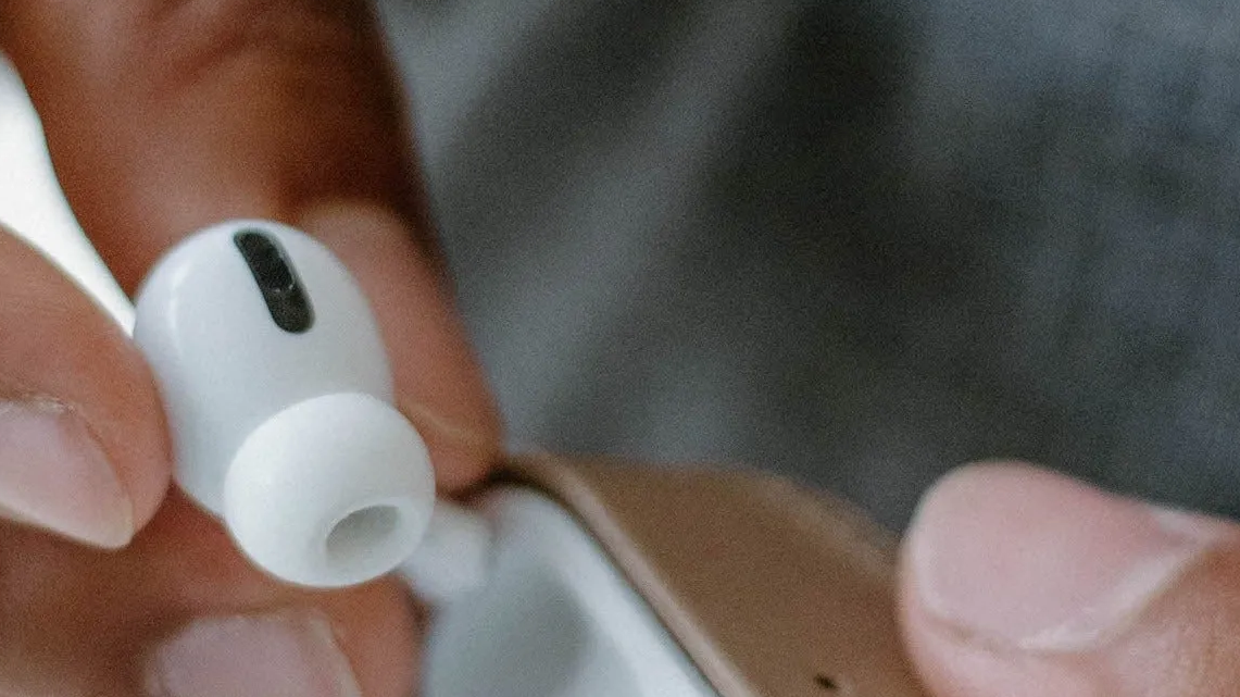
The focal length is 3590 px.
| measured depth of the white earbud at (x=284, y=405) (millimeters) | 223 |
